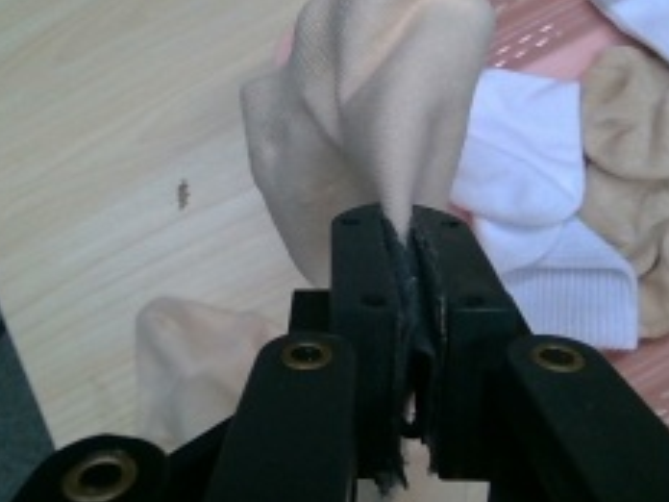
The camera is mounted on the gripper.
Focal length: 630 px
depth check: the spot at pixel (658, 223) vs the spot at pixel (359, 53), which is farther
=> the spot at pixel (658, 223)
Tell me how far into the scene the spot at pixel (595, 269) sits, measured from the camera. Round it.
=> 0.29 metres
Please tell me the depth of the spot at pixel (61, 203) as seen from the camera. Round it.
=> 0.33 metres
